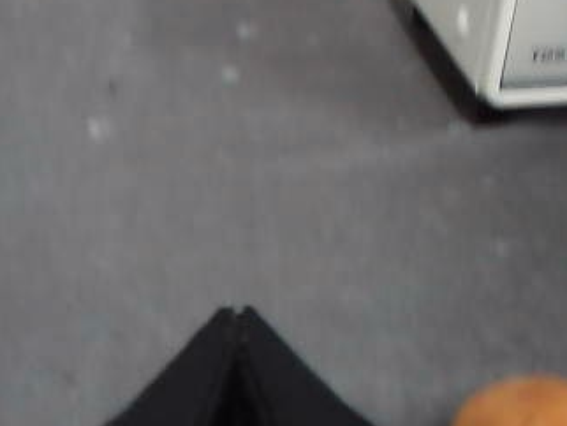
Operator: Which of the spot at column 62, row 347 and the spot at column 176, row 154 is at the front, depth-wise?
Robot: spot at column 62, row 347
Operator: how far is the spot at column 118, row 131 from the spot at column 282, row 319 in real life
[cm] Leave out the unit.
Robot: 17.9
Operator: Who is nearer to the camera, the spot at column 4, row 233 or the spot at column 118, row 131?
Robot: spot at column 4, row 233
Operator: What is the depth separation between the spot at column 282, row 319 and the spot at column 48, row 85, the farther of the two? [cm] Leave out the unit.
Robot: 16.8
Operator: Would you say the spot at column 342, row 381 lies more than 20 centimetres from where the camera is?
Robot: Yes.
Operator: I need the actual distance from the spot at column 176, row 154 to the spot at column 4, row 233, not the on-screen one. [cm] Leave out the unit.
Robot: 10.5
